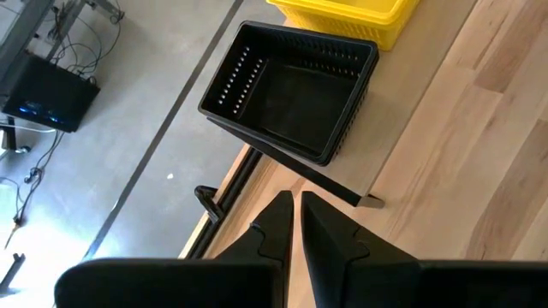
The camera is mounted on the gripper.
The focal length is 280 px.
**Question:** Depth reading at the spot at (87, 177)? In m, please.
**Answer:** 2.15 metres

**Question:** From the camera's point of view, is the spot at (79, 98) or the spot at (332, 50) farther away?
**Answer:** the spot at (79, 98)

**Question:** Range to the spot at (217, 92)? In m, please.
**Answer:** 0.32 metres

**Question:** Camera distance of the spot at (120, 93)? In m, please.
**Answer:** 2.26 metres

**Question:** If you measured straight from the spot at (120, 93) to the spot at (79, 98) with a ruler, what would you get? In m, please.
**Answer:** 0.37 metres

